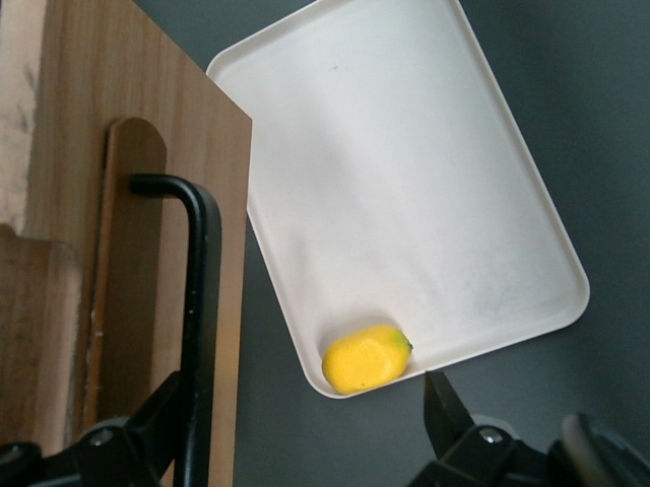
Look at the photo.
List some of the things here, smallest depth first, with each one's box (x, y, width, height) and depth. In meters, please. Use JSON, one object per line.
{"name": "wooden cabinet", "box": [0, 0, 251, 485], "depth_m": 0.123}
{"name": "yellow lemon", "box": [322, 325, 90, 70], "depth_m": 0.336}
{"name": "white tray", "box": [207, 0, 382, 398], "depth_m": 0.382}

